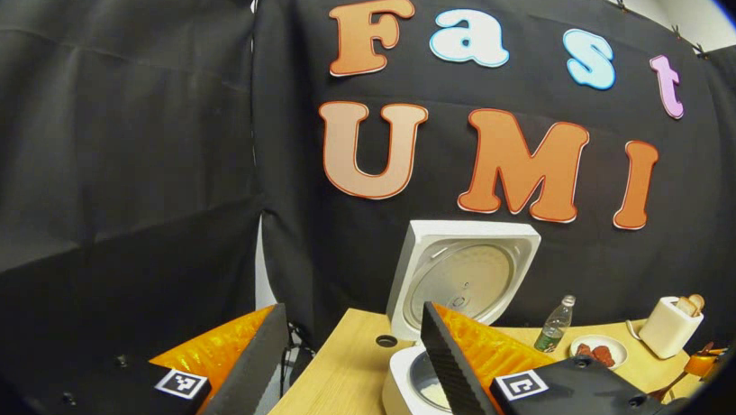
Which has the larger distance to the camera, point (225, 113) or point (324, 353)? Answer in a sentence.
Between point (225, 113) and point (324, 353), the greater distance from the camera belongs to point (225, 113).

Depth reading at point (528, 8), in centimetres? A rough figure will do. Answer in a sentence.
The depth of point (528, 8) is 58 centimeters.

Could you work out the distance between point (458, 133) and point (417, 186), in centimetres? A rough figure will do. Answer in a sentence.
In the real scene, point (458, 133) and point (417, 186) are separated by 20 centimeters, point to point.

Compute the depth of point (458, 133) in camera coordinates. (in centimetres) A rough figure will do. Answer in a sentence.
Point (458, 133) is at a depth of 74 centimeters.

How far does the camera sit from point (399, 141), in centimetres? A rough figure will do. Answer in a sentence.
Measured from the camera, point (399, 141) is 79 centimeters away.

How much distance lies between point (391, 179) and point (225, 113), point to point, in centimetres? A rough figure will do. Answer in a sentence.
A straight line from point (391, 179) to point (225, 113) would be 54 centimeters long.

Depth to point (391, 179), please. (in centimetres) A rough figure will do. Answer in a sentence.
From the lens, point (391, 179) is about 83 centimeters away.

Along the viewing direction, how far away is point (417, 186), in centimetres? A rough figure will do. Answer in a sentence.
From the viewpoint of this photo, point (417, 186) is 81 centimeters away.

